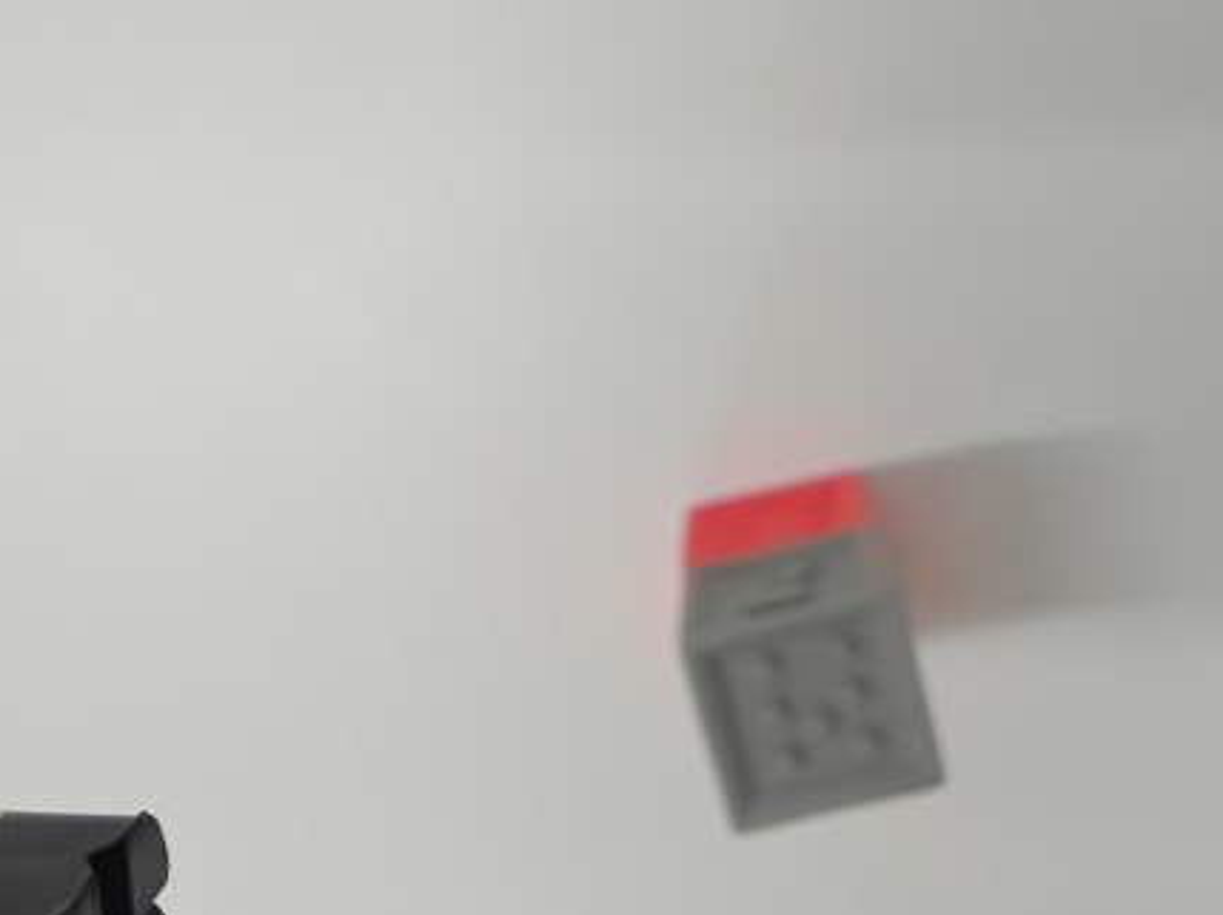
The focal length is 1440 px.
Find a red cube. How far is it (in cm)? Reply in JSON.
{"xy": [773, 517], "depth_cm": 41.9}
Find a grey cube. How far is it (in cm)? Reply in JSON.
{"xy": [819, 694], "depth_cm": 35.0}
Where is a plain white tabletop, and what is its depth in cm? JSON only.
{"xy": [297, 223], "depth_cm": 42.0}
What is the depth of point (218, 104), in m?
0.410
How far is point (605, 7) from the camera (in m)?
0.406
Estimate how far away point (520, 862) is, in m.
0.475
